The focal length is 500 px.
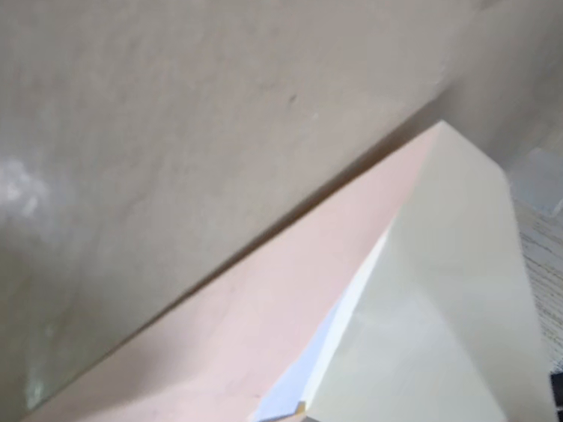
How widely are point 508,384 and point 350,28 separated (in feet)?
0.439

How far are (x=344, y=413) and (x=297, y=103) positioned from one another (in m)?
0.140

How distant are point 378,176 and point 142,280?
70 millimetres

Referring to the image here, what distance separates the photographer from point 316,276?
5.37 inches

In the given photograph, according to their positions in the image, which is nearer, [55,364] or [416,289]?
[55,364]

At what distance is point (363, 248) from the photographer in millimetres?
154

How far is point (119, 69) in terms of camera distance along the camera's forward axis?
0.049 m

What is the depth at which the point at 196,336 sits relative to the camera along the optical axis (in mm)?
101

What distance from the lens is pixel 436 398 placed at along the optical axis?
0.585 ft

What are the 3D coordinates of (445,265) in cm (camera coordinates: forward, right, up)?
(16.1, 4.3, -1.4)

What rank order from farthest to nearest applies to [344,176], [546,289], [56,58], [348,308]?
[546,289] → [348,308] → [344,176] → [56,58]

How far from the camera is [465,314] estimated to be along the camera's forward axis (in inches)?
6.54

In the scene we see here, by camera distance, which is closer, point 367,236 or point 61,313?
point 61,313

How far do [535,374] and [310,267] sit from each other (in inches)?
3.55

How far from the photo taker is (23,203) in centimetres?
4.8

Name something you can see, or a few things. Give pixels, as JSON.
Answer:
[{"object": "letter", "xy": [278, 406]}]

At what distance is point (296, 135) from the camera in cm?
8.8

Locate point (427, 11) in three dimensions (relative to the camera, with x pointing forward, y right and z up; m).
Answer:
(0.101, 0.025, 0.034)
